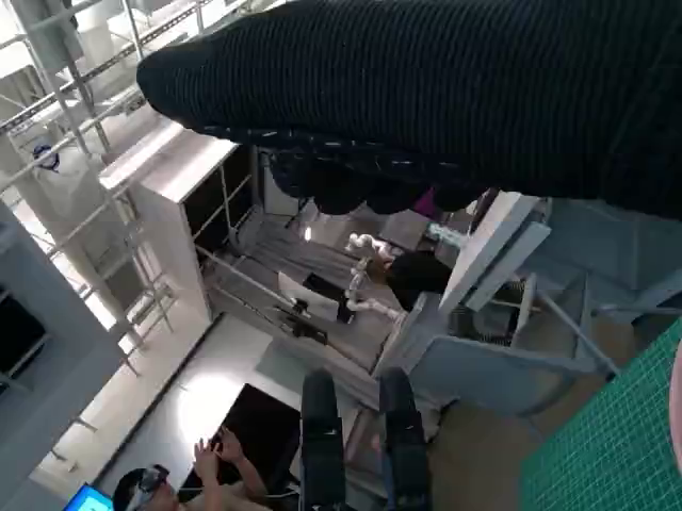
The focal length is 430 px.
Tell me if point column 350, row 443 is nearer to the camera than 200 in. Yes.
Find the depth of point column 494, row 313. 111.9 in.
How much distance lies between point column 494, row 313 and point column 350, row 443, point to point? 71.1 in.
